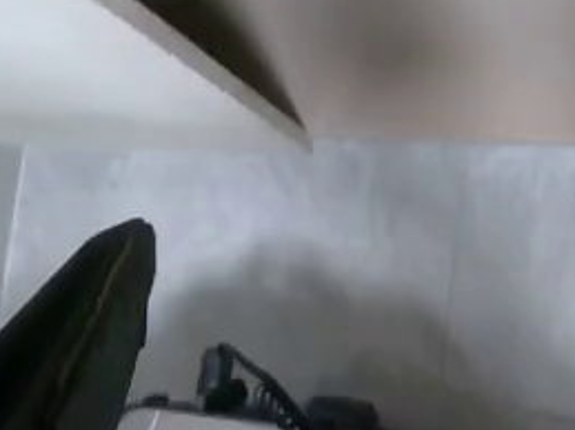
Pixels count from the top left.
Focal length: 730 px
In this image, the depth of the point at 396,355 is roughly 76 cm.
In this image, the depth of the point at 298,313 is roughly 81 cm.
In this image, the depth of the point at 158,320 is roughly 88 cm.
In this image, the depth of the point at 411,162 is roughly 79 cm.
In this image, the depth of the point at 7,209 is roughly 97 cm.
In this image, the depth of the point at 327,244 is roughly 81 cm.
